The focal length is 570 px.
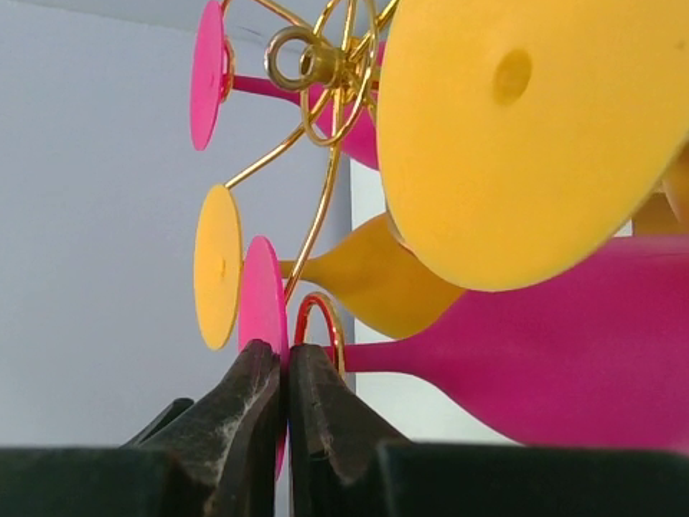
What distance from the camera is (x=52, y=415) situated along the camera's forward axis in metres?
0.67

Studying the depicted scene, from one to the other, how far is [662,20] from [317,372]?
0.267 feet

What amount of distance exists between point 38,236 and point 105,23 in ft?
1.05

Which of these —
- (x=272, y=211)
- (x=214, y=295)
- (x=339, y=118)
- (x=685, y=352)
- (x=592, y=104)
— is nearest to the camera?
(x=592, y=104)

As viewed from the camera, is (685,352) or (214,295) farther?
(214,295)

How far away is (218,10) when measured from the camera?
265 millimetres

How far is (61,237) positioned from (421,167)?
0.70 m

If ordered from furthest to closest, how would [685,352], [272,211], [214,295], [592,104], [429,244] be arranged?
[272,211] → [214,295] → [685,352] → [429,244] → [592,104]

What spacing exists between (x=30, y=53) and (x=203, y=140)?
590mm

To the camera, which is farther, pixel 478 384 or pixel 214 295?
pixel 214 295

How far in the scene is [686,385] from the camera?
6.93 inches

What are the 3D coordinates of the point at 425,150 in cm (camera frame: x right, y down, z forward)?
(1.6, -2.2, 11.7)

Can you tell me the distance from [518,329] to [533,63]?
0.10m

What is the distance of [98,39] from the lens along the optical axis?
0.77 metres

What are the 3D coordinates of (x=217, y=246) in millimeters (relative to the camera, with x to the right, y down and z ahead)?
(-59, -6, 258)

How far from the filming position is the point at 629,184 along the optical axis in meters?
0.07

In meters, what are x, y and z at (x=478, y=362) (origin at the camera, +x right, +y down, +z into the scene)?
(0.041, 0.032, 0.176)

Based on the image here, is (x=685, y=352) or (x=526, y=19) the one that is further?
(x=685, y=352)

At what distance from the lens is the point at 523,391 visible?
17.6 centimetres

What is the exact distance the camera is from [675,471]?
35 millimetres

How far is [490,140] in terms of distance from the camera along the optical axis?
100 mm

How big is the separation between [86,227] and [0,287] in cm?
13.0

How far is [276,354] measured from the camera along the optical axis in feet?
0.44
